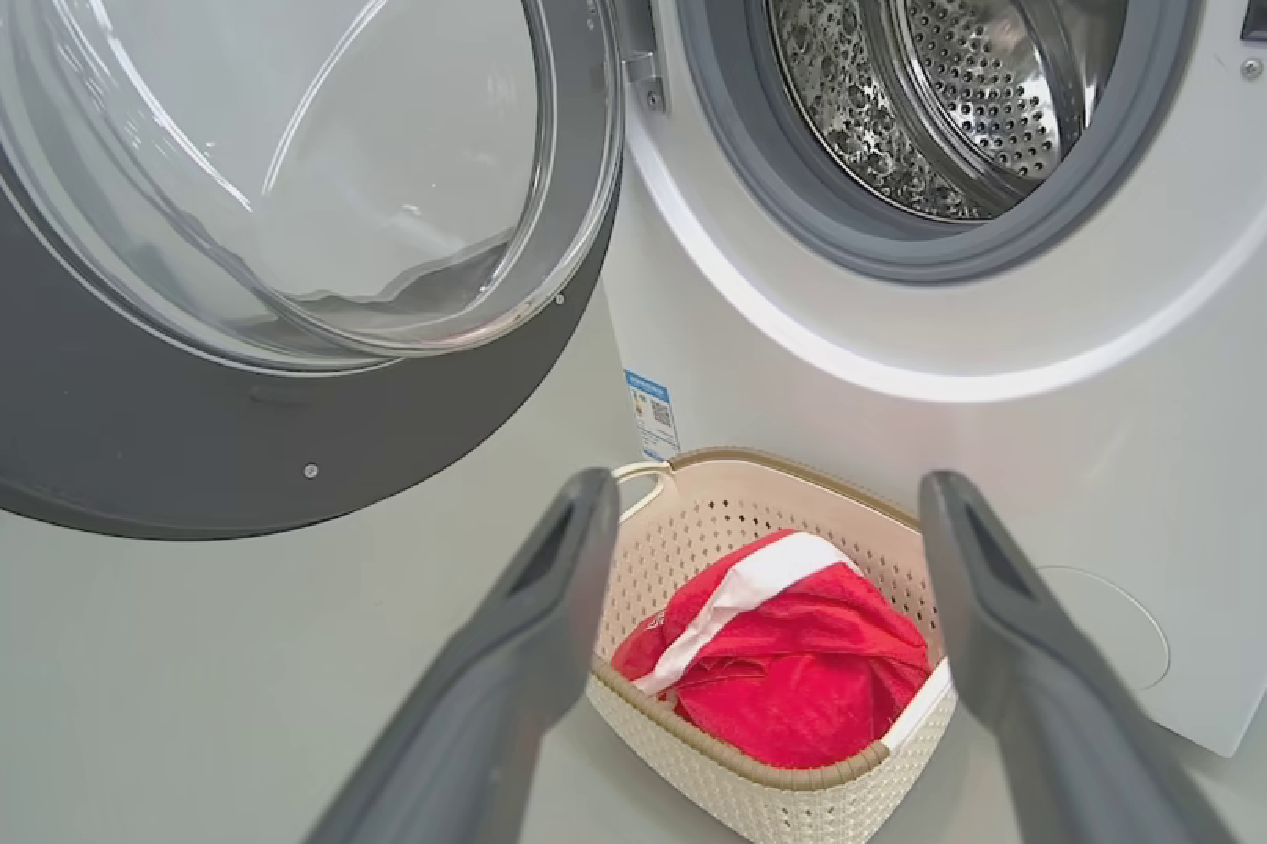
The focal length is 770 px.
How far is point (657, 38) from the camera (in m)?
0.517
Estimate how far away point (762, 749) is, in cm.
48.1
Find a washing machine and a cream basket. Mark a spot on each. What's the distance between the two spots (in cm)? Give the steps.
Washing machine: at (99, 120), depth ≈ 28.8 cm
Cream basket: at (733, 496), depth ≈ 61.6 cm
Gap across the image ≈ 28.7 cm
Depth gap = 61.6 - 28.8 = 32.8 cm
Total distance = sqrt(gap across the image^2 + depth gap^2) = sqrt(28.7^2 + 32.8^2) = 43.6 cm
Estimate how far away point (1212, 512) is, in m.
0.415
